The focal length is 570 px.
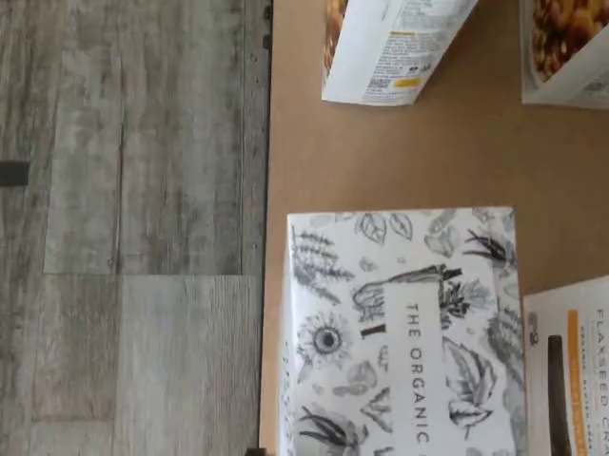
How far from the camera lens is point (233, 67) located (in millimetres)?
436

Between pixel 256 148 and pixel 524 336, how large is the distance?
0.226 metres

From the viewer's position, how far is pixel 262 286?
408 mm

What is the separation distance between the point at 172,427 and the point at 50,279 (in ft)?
0.430

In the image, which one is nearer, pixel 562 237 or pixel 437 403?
pixel 437 403

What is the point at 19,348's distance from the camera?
0.387 meters

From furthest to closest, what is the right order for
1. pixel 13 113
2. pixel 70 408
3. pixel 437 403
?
pixel 13 113 > pixel 70 408 > pixel 437 403

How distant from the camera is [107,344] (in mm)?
391

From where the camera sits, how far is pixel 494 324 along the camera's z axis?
152 mm

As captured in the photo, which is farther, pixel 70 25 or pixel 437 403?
pixel 70 25

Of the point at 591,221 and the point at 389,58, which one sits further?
the point at 591,221

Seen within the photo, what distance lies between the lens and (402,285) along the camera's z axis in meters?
0.153

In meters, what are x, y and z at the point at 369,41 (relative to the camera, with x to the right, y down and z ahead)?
(0.028, -0.096, 0.280)

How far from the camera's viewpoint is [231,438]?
0.387 metres

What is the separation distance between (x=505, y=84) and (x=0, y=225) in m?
0.353

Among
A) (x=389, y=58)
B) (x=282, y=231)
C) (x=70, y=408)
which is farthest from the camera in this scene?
(x=70, y=408)

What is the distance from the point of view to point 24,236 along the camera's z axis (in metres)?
0.400

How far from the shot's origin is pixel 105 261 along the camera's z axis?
40.1cm

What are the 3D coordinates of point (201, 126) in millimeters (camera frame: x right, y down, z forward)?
(-82, -83, 426)

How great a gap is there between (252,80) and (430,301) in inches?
12.76

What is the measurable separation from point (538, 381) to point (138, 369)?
253 millimetres

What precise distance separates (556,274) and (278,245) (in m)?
0.168

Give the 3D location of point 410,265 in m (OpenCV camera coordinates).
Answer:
(0.026, 0.007, 0.154)
